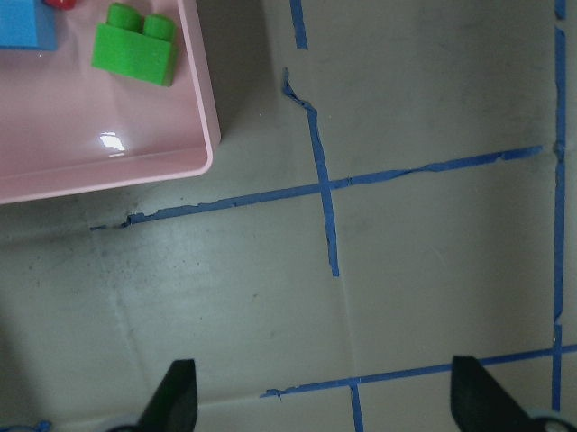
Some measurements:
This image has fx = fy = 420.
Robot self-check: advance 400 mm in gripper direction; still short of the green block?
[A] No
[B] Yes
[A] No
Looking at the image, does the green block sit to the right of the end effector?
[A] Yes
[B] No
[B] No
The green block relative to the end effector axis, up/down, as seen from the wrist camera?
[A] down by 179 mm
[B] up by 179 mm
[B] up by 179 mm
